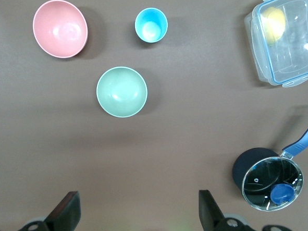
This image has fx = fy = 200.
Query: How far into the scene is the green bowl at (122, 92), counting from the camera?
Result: ~58.5 centimetres
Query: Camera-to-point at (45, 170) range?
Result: ~63.9 centimetres
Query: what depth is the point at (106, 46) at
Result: ~56.8 centimetres
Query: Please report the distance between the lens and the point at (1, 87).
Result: ~58.7 centimetres
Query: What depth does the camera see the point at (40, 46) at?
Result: ~56.6 centimetres
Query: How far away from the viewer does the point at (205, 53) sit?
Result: ~57.2 centimetres
